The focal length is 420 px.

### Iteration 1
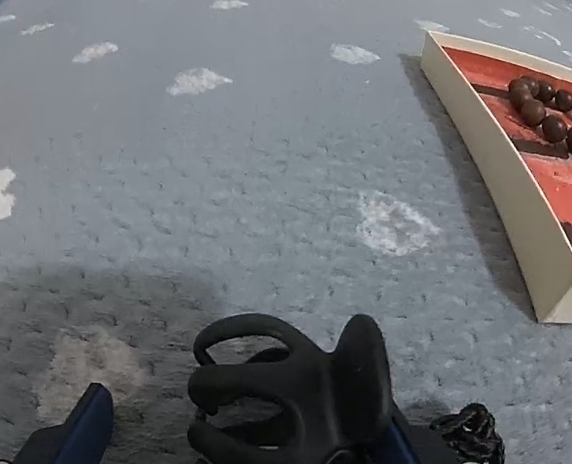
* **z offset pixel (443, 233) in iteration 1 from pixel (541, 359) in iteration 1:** 4.4 cm
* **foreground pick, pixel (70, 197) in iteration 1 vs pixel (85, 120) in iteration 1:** pixel (70, 197) in iteration 1

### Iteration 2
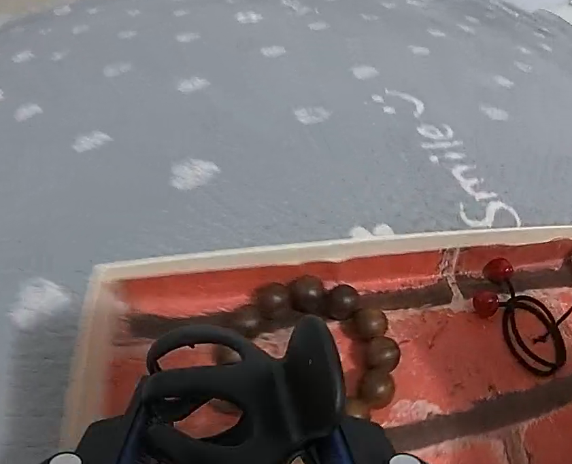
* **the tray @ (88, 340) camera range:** 17.8 cm
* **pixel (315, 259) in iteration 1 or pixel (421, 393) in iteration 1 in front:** pixel (421, 393) in iteration 1

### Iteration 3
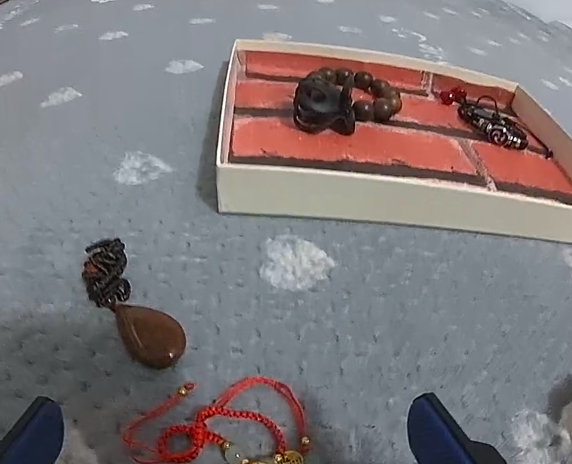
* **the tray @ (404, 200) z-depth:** 24.2 cm
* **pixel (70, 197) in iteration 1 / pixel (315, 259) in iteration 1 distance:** 11.6 cm

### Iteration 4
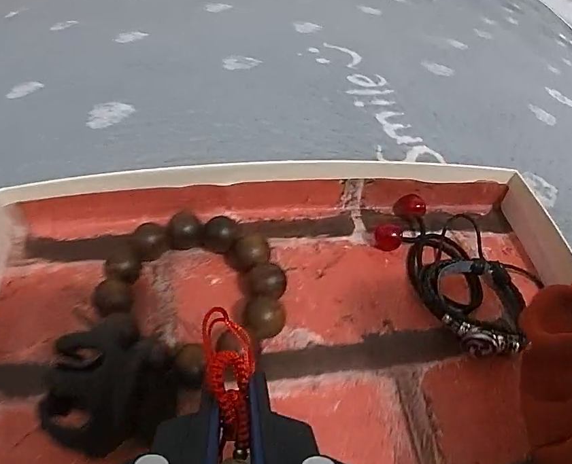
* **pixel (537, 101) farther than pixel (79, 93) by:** 10.7 cm
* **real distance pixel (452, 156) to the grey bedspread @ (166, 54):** 29.8 cm
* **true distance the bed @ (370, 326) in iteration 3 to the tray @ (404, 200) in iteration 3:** 8.3 cm

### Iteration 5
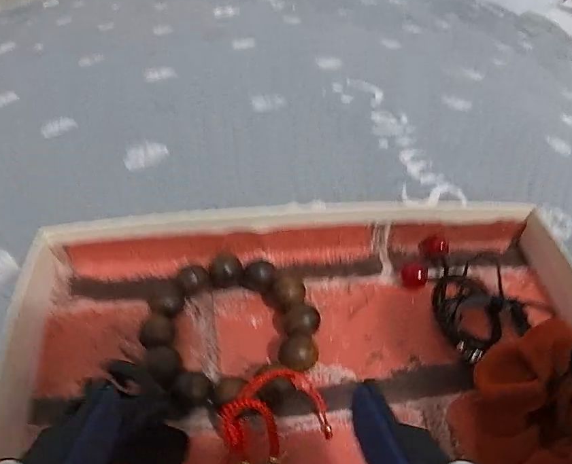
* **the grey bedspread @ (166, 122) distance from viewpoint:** 38.6 cm
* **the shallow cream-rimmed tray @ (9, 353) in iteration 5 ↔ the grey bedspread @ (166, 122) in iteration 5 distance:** 27.6 cm
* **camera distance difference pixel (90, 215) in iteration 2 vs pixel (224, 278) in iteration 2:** 6.6 cm
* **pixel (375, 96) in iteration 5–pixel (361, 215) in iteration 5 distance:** 25.1 cm
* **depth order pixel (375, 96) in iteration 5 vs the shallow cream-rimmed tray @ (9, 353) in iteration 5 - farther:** pixel (375, 96) in iteration 5
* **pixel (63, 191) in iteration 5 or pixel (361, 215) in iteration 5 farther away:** pixel (63, 191) in iteration 5
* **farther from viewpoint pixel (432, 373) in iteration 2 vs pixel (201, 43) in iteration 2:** pixel (201, 43) in iteration 2
